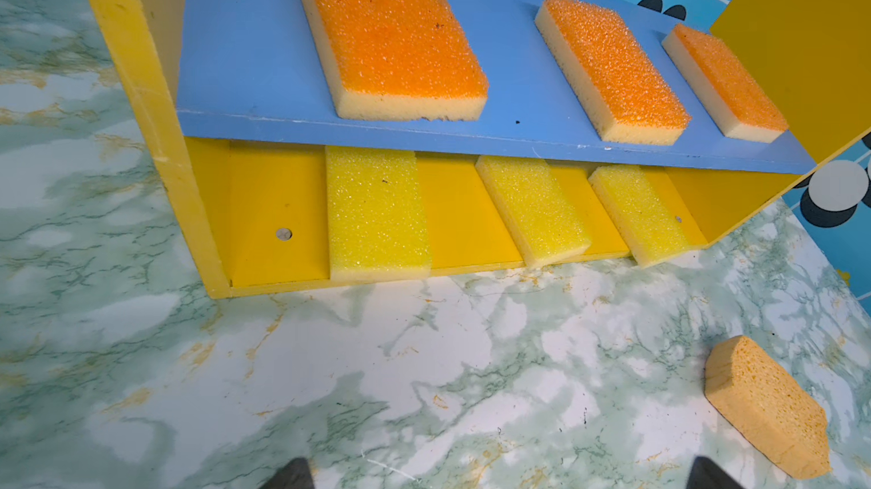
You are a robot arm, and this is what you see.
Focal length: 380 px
**Vertically, in the tool's frame, how far is it from the tool tip's line to the orange rectangular foam sponge at (400, 63)?**
0.084 m up

**How should I move, left or right, to get my gripper in line with the orange rectangular foam sponge at (400, 63)?**
left

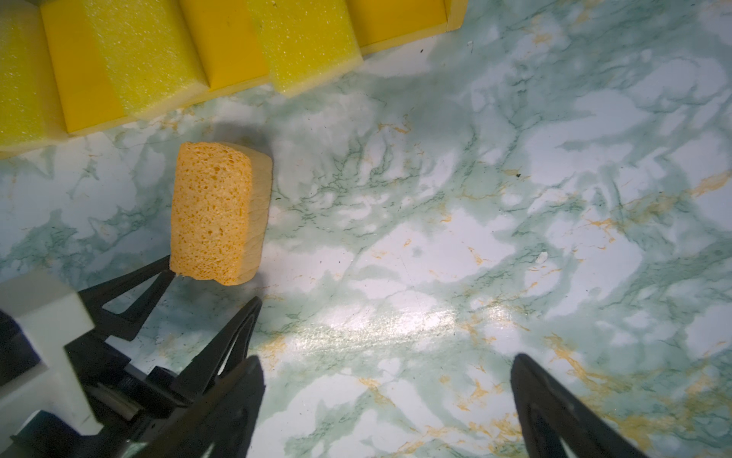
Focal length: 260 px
**Vertically, in the tool's frame, how far is it from the tool tip's line to the shelved yellow sponge at (128, 70)?**
0.099 m up

**How should I move, left or right, to get my gripper in line with the shelved yellow sponge at (128, 70)?**
left

